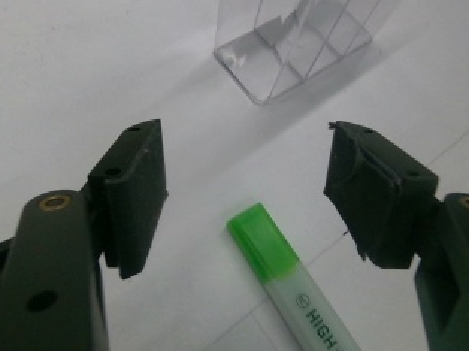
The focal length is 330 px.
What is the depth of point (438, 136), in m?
0.235
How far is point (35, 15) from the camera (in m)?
0.231
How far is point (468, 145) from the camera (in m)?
0.236
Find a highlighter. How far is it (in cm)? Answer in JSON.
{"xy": [290, 286], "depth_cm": 16.9}
